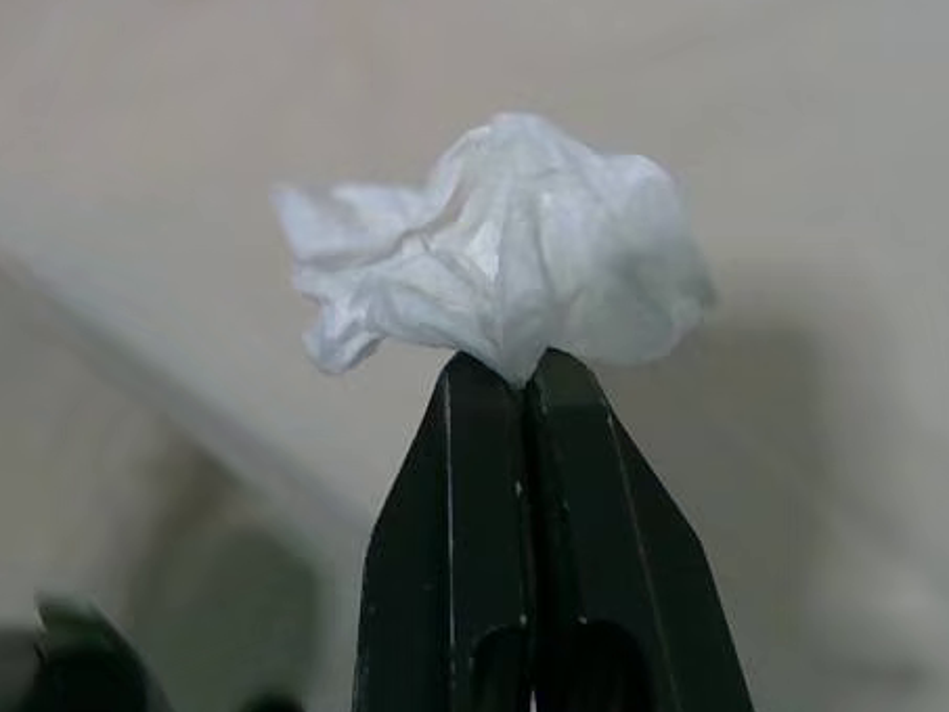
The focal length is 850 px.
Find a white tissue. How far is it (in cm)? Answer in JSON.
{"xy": [535, 243], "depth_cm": 10.7}
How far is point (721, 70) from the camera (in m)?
0.218
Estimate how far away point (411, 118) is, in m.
0.241
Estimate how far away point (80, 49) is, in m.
0.295
